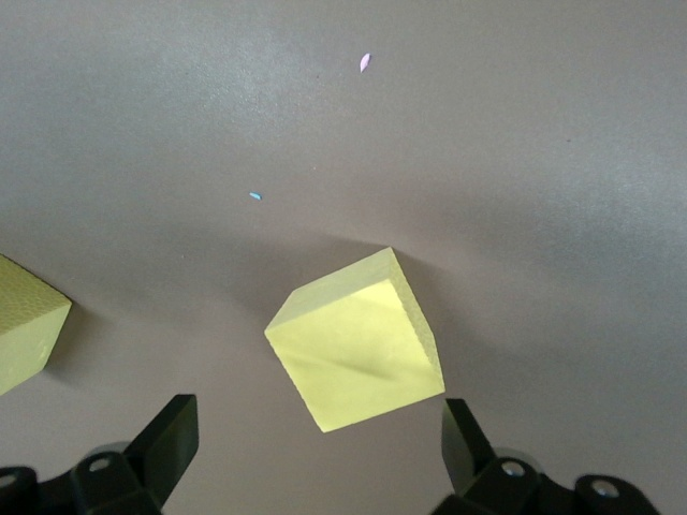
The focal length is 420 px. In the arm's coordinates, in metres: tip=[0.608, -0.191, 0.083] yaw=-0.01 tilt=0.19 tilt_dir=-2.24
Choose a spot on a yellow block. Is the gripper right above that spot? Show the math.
Yellow block: at (356, 338)
Spot straight below the gripper: (332, 380)
Gap right in the image: about 0.012 m
Gap up in the image: about 0.021 m
Image right, in the arm's axes = (cos(yaw), sin(yaw)) = (cos(-0.01), sin(-0.01)) = (1.000, -0.010)
Image up, in the arm's axes = (-sin(yaw), cos(yaw)) = (0.010, 1.000)
Move = gap right * image right + gap up * image up = 0.012 * (1.000, -0.010) + 0.021 * (0.010, 1.000) = (0.012, 0.021) m
Goal = tip + move = (0.608, -0.191) + (0.012, 0.021) = (0.620, -0.170) m
Length of the move = sqrt(0.012^2 + 0.021^2) = 0.024 m
Lined up (within 0.02 m)? 0.024 >= 0.02, so no
